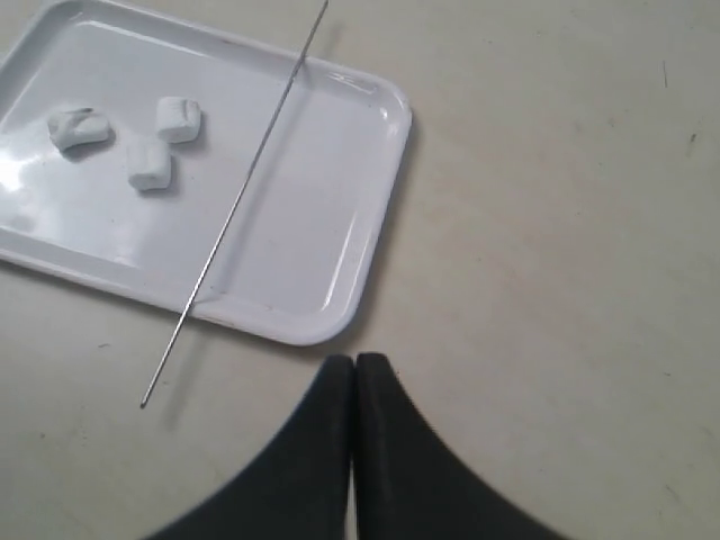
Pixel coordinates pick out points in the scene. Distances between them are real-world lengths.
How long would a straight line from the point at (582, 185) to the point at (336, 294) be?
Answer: Around 182 millimetres
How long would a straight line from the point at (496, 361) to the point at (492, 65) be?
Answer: Around 221 millimetres
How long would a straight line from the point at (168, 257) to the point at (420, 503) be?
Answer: Around 281 millimetres
